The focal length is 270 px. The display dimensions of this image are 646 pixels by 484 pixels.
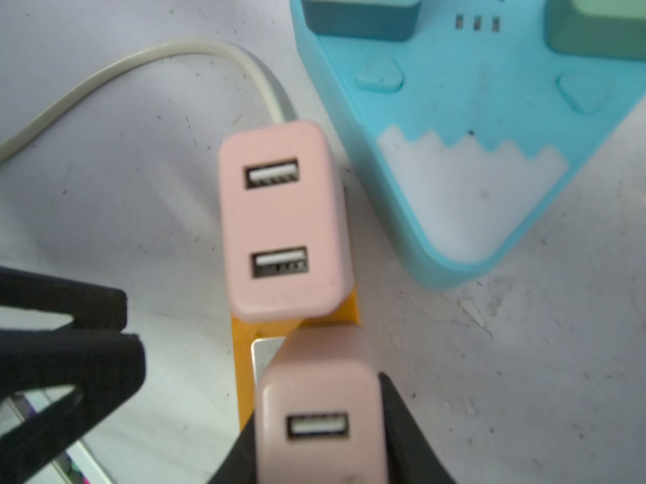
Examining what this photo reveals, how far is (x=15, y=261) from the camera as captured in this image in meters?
0.158

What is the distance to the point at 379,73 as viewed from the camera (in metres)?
0.091

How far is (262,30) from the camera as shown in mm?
146

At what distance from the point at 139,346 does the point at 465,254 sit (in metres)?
0.094

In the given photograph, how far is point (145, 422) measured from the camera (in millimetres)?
140

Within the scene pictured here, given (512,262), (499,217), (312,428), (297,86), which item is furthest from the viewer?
(297,86)

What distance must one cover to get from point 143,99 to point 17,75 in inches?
3.51

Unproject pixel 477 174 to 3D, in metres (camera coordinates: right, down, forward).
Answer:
(0.047, -0.019, 0.082)

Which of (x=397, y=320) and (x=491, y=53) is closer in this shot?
(x=491, y=53)

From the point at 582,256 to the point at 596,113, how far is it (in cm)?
6.2

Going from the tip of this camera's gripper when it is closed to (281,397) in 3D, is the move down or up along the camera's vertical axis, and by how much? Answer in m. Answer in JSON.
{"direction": "up", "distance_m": 0.019}

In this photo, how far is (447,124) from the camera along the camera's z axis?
87mm

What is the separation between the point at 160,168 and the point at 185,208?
0.087ft

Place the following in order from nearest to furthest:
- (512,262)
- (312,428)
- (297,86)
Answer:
(312,428) < (512,262) < (297,86)

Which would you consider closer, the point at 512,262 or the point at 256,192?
the point at 256,192

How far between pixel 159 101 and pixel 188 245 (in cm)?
7.8

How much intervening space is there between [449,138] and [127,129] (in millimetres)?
168

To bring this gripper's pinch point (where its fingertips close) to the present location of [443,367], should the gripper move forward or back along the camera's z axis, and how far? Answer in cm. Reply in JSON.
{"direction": "forward", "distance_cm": 2.6}

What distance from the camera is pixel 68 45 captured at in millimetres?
164

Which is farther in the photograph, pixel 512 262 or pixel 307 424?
pixel 512 262

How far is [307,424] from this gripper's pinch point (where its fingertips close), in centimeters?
4.4

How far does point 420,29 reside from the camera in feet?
0.316

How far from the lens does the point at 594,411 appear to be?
11.3 cm

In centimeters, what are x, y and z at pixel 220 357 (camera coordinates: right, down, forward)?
(-5.0, 5.3, 13.7)

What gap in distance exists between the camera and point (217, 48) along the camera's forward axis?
149mm

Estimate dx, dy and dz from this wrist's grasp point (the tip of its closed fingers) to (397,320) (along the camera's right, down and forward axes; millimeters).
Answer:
(34, -14, 31)

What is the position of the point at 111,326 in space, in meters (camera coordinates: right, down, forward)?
(-0.077, 0.029, 0.102)
